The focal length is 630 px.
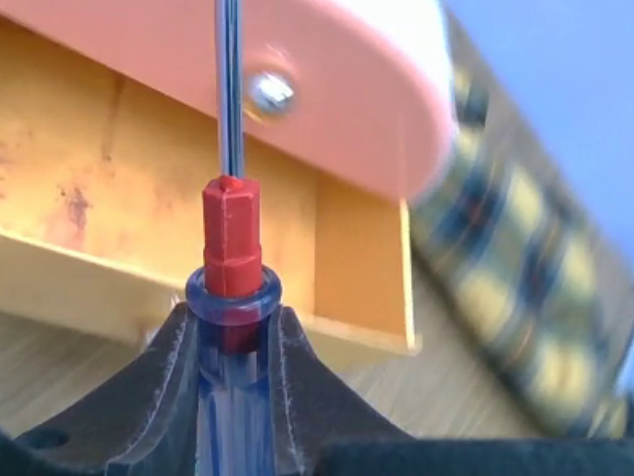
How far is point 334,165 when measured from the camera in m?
0.30

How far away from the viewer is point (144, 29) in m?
0.23

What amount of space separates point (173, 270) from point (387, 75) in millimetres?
144

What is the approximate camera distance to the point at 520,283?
0.59 m

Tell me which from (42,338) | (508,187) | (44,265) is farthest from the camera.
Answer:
(508,187)

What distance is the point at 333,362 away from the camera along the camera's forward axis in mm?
308

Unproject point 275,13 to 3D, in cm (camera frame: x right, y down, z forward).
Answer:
(-1.5, -8.0, 22.4)

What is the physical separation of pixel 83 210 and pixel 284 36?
13.1 cm

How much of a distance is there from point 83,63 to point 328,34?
15.4 centimetres

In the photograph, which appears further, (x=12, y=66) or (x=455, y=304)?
(x=455, y=304)

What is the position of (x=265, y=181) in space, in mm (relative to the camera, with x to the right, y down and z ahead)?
(-31, -33, 371)

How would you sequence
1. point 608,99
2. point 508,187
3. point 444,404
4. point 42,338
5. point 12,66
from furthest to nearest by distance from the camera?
1. point 608,99
2. point 508,187
3. point 444,404
4. point 42,338
5. point 12,66

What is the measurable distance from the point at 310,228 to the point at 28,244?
19.9 centimetres

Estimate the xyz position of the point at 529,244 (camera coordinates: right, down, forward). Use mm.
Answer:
(200, 6, 615)

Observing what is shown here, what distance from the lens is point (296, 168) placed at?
390mm

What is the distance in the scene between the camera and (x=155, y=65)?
0.24m

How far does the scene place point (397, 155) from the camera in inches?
11.47

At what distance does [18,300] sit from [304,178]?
0.19 m

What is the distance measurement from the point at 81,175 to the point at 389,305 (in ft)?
0.54

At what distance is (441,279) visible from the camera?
570 mm

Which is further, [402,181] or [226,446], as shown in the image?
[402,181]

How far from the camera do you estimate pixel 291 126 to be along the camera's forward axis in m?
0.28

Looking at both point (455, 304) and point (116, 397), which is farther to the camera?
point (455, 304)
